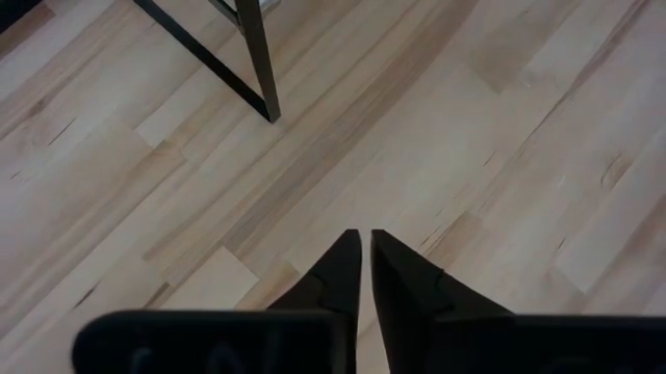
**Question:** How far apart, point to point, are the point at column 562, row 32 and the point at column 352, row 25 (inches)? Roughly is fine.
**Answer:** Somewhere around 8 in.

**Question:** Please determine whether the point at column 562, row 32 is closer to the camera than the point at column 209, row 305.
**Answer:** no

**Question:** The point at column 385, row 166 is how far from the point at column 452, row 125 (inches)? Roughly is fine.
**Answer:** Around 3 in, point to point.

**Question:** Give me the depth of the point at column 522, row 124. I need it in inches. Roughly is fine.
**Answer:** The point at column 522, row 124 sits about 12 in away.

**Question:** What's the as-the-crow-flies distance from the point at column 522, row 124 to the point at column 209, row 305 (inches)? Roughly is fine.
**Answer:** Around 13 in, point to point.

